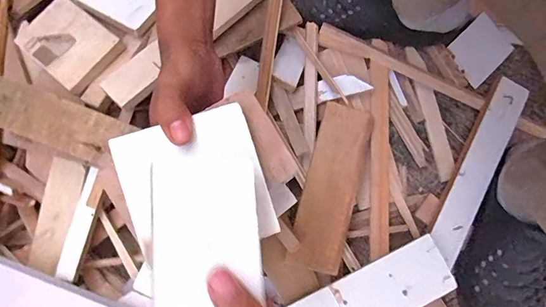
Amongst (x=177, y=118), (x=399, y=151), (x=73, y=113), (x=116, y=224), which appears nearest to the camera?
(x=177, y=118)

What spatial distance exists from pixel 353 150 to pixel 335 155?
0.029m

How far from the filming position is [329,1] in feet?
1.888

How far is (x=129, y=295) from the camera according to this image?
0.487 meters

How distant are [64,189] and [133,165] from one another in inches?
11.50

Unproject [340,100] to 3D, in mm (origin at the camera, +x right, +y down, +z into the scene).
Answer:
(99, -77, 564)

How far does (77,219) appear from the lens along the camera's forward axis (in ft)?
1.652

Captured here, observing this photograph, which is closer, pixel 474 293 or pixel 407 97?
pixel 474 293

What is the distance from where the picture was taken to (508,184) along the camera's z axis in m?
0.484

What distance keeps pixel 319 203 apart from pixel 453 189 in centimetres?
19.3

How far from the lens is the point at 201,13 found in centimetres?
35.1

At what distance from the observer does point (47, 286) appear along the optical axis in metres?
0.457

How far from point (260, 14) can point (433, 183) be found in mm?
362

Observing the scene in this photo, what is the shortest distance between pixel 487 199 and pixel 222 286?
1.493 feet

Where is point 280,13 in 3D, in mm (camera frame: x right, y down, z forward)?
(11, -195, 538)

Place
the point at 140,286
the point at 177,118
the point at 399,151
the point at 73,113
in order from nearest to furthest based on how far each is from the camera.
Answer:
the point at 177,118 < the point at 140,286 < the point at 73,113 < the point at 399,151

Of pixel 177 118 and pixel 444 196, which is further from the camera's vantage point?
pixel 444 196

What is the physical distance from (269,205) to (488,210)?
1.257 ft

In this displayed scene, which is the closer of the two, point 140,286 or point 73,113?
point 140,286

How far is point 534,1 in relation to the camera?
16.26 inches

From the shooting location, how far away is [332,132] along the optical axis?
0.549 metres

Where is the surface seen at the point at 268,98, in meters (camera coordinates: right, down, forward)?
(-0.006, -0.078, 0.551)

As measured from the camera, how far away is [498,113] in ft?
1.851
